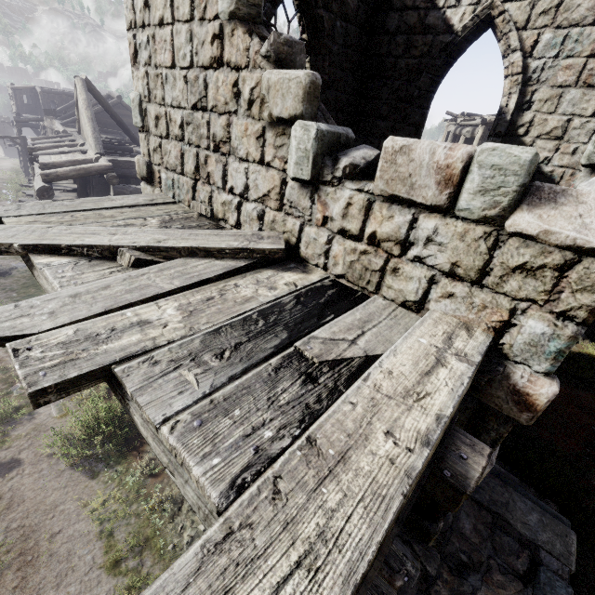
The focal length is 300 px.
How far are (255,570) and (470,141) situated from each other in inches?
1081

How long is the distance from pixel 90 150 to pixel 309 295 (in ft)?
58.1

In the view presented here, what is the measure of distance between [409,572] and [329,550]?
1.84 meters

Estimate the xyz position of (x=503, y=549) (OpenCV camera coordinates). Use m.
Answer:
(3.71, 4.55, 5.36)

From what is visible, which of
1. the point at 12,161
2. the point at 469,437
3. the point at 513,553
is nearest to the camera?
the point at 469,437

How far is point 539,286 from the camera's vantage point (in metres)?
1.90

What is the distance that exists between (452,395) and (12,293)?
58.1 feet

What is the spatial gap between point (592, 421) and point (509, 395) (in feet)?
39.2

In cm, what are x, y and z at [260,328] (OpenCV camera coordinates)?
(-26, 22, 211)

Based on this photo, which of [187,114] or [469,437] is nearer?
[469,437]

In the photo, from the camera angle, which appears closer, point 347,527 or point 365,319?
point 347,527

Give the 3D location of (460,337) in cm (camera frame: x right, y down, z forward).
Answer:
(115, 29, 211)

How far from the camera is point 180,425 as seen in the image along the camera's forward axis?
1.38 metres

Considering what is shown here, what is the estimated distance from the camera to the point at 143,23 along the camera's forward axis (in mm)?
3846

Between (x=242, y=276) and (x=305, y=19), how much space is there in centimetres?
620

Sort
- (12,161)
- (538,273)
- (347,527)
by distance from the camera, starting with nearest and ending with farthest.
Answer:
(347,527)
(538,273)
(12,161)

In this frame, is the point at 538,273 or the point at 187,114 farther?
the point at 187,114

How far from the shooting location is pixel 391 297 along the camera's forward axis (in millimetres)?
2621

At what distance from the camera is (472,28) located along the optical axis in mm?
5895

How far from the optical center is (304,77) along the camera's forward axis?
2.50 metres

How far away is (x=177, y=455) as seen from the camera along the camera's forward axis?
4.15 feet

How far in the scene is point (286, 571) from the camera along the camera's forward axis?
3.14 feet

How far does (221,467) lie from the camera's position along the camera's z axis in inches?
48.9
